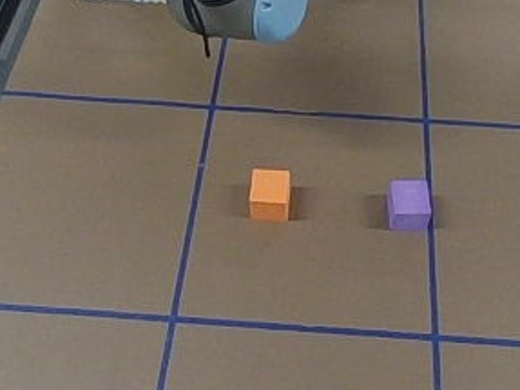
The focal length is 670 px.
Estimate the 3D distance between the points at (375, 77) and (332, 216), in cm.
31.7
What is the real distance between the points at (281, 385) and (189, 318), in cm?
17.4
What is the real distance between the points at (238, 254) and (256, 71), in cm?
38.5
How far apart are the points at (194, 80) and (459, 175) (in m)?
0.526
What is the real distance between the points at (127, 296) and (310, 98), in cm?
48.2
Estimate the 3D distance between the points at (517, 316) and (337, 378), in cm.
29.2
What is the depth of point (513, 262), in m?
1.069
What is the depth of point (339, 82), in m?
1.281
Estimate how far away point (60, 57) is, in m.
1.314
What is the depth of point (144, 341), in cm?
99.9
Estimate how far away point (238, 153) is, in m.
1.192
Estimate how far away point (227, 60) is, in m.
1.311
